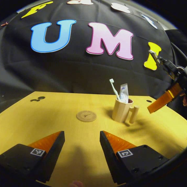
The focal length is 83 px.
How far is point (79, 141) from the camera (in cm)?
20.7
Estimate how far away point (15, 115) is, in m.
0.278
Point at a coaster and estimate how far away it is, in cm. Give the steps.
Pixel: (86, 116)
Edges: (75, 116), (96, 116)
Span in the image = 96 − 75 = 21 px
Actual span ≈ 9.0 cm
Depth = focal length × actual span ÷ span in the image = 83 × 9.0 ÷ 21 = 35.6 cm
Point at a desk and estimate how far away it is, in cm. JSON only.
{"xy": [42, 122], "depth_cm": 27.8}
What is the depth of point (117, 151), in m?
0.070
